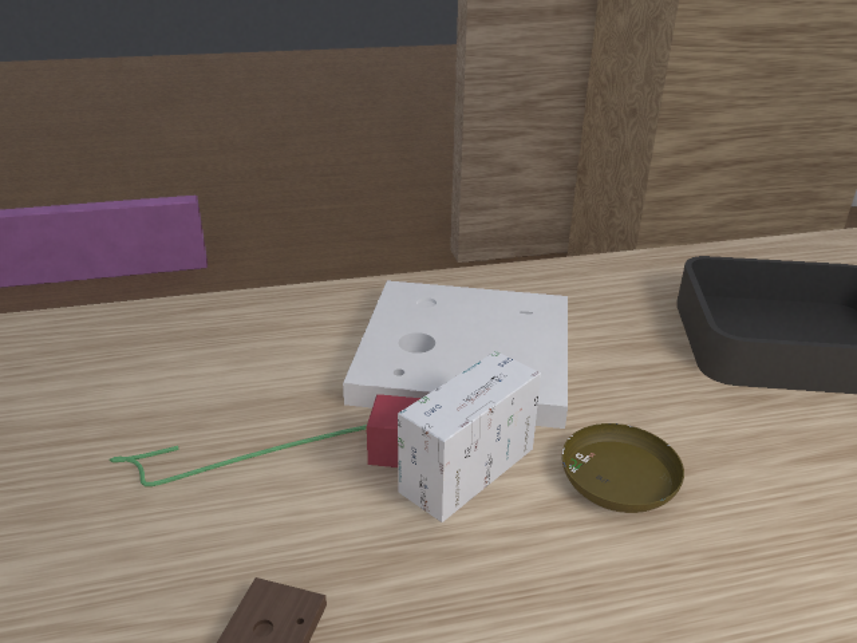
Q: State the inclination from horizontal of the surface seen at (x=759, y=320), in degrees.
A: 0
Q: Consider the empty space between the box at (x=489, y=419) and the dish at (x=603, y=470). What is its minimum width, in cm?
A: 2.5
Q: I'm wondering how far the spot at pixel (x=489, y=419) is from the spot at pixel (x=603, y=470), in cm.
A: 11.5
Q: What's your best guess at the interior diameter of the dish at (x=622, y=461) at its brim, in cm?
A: 8.9
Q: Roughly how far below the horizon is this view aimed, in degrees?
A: 32
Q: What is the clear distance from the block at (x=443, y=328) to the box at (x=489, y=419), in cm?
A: 0.7
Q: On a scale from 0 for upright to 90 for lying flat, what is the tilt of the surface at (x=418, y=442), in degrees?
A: 0
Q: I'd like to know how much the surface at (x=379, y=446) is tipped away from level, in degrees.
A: 90
